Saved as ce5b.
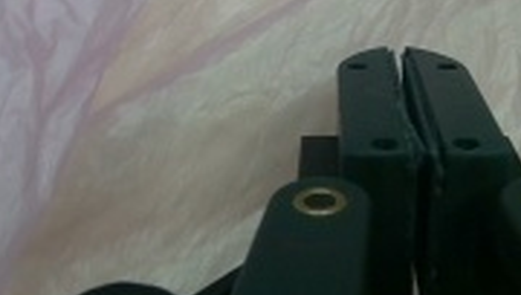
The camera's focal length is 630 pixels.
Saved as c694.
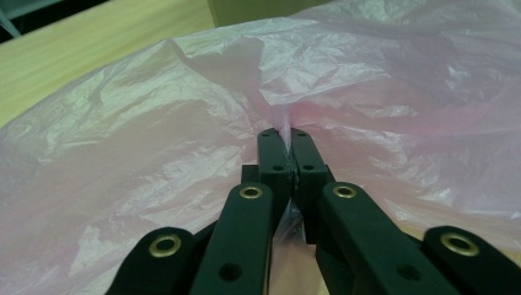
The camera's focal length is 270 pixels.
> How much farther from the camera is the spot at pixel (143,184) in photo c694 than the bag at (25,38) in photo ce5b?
0.054 m.
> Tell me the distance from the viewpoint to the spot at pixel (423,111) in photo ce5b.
0.085 m.
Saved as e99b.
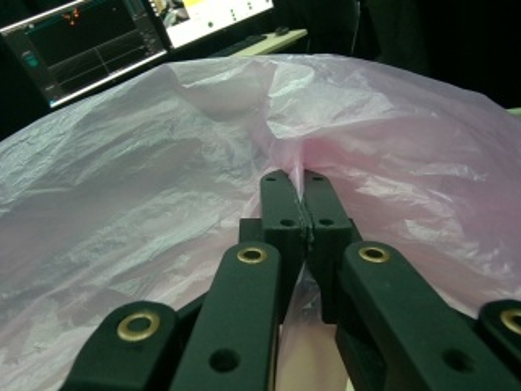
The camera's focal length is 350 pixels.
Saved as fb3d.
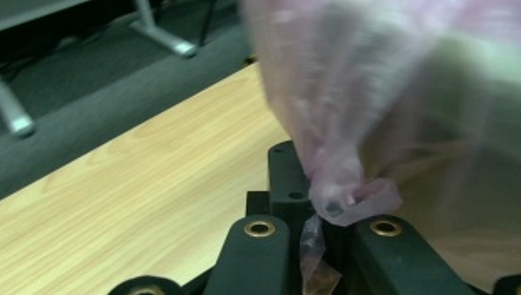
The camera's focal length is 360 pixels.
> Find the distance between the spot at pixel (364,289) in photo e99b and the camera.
0.065 m.
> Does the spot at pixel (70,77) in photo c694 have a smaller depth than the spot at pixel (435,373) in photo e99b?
No.
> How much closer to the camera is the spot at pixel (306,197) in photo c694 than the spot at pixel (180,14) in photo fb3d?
1.964 m.
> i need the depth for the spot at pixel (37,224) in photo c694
0.151 m.
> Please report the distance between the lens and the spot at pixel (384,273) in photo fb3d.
0.061 m.
